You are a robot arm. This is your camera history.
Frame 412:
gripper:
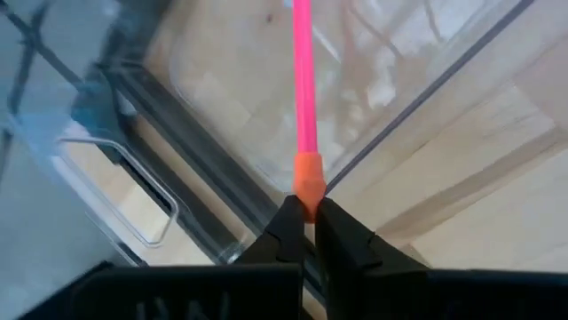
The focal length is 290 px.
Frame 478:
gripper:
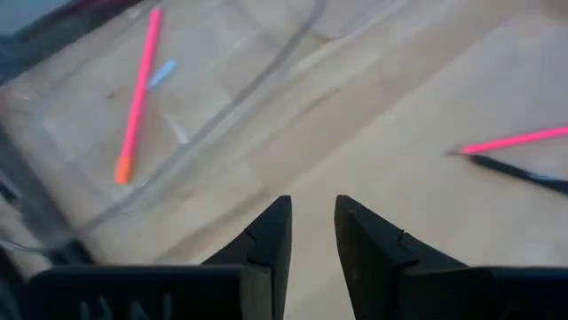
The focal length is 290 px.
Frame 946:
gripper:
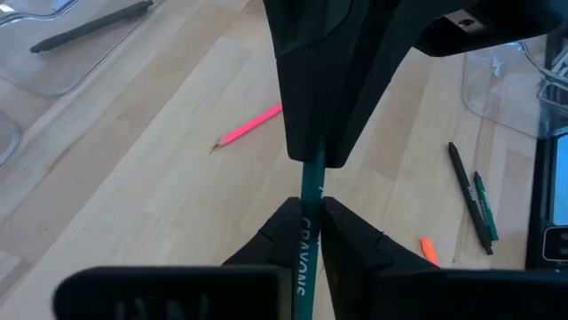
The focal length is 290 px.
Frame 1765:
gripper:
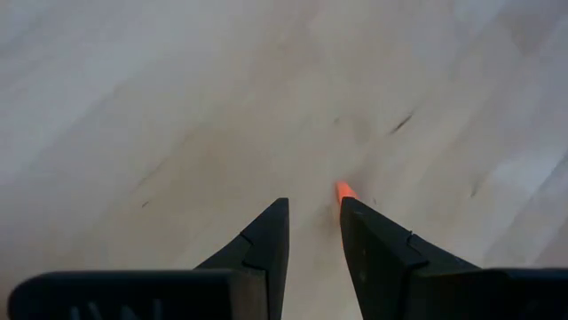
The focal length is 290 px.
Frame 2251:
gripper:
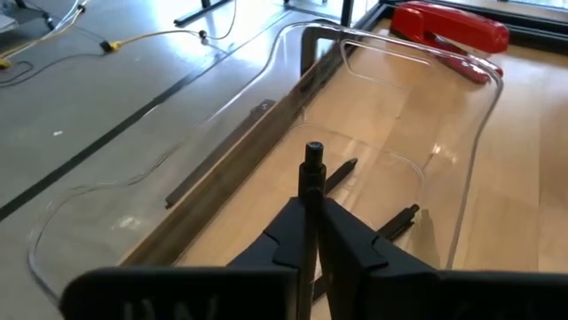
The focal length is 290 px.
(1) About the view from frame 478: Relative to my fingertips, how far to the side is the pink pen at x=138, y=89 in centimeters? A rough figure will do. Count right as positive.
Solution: -16
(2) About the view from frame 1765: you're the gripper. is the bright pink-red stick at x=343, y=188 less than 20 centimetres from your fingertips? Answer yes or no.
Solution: Yes
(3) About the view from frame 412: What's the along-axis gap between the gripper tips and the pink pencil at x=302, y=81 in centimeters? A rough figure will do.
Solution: 2
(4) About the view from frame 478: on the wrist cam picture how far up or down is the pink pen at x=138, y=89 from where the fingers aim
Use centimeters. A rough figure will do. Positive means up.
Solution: +3
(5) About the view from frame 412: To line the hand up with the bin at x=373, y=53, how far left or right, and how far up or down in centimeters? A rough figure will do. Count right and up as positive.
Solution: +4, +6
